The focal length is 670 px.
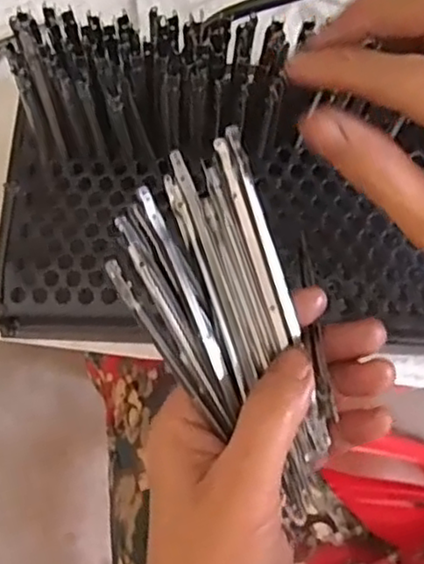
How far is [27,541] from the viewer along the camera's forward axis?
0.97 metres

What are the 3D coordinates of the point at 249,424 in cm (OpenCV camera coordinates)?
(1.3, 5.2, 25.5)

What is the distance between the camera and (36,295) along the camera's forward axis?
33.6 centimetres

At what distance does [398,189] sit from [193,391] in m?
0.11

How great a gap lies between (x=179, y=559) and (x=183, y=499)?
2.0 cm

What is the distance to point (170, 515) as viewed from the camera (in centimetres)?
25.7

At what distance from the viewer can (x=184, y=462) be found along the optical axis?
0.856ft

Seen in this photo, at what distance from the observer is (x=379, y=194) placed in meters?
0.23

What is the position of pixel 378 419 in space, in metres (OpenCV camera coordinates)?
(0.064, 0.052, 0.272)

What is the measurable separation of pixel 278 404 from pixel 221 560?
57 mm

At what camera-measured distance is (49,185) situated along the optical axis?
0.35 meters

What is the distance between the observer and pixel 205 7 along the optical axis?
0.46 m

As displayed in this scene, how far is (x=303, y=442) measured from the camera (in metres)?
0.28

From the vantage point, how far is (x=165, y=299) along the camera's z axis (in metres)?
0.26

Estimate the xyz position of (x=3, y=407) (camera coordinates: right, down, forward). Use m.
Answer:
(-0.305, 0.182, 0.990)
